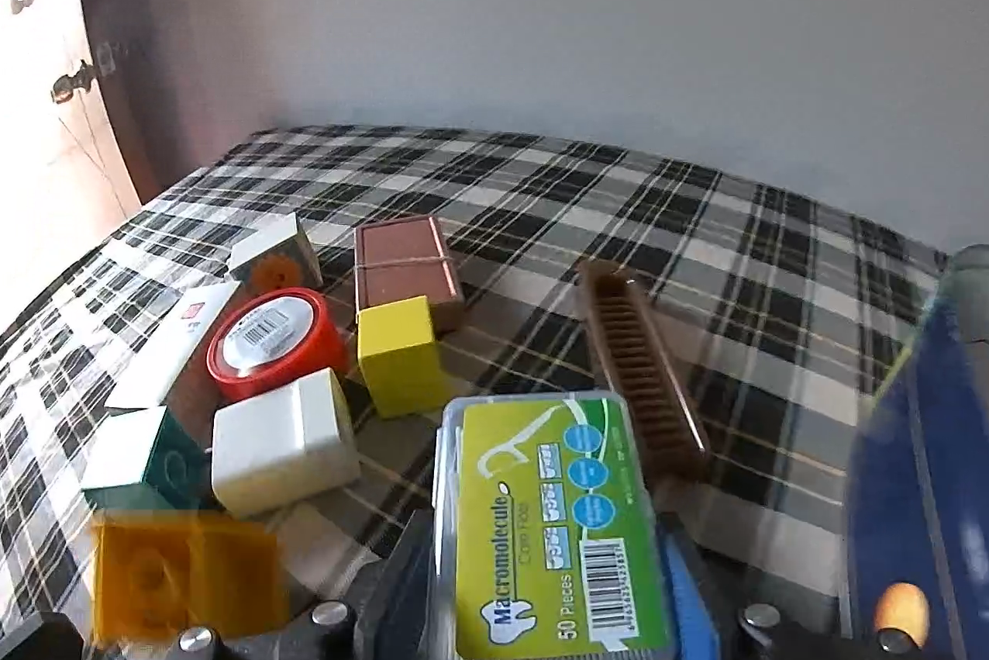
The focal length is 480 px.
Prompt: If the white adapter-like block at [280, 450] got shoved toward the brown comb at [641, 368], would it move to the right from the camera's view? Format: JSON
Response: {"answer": "yes"}

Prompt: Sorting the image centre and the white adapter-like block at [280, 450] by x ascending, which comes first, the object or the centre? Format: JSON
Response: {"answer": "the object"}

